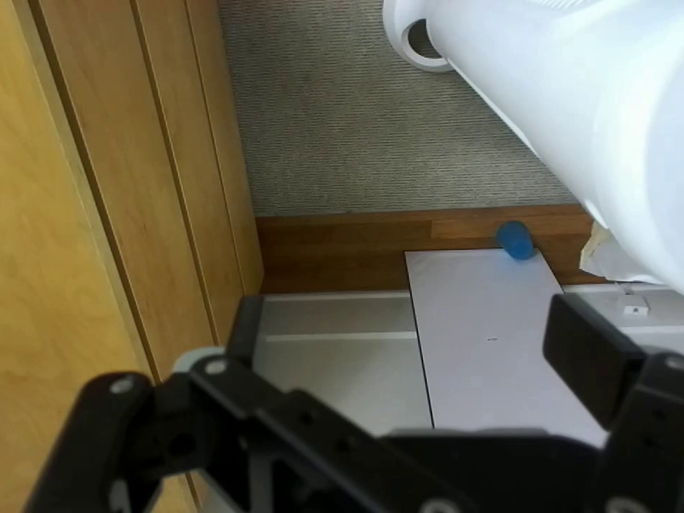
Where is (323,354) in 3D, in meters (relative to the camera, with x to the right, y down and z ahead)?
(-0.045, 0.227, 1.207)

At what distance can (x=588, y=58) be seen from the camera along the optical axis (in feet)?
0.953

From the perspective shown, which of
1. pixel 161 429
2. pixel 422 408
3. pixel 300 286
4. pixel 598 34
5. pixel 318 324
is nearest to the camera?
pixel 161 429

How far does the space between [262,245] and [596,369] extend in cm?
122.6

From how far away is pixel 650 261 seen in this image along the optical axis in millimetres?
250

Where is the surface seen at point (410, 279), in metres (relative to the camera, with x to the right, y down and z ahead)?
(0.161, 0.056, 1.263)

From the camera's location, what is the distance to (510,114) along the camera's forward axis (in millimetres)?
423

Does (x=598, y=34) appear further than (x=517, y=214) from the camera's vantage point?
No

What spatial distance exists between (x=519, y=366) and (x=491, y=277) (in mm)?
281

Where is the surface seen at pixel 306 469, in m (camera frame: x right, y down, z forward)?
(-0.006, 0.034, 0.082)

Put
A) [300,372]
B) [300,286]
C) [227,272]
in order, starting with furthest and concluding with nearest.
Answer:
1. [300,286]
2. [300,372]
3. [227,272]

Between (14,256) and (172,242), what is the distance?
8.87 inches

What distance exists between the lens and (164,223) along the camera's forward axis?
2.212 feet

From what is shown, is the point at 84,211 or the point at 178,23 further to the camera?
the point at 178,23

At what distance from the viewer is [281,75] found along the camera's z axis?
1143 millimetres

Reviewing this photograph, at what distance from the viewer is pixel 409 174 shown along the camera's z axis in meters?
1.263

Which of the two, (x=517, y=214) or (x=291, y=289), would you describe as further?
(x=291, y=289)

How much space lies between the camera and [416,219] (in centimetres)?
131.6

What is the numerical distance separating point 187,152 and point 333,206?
0.559m

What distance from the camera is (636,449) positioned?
85mm

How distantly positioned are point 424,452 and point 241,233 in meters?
1.061

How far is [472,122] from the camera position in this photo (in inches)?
47.29

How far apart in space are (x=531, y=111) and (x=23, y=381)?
0.586 m
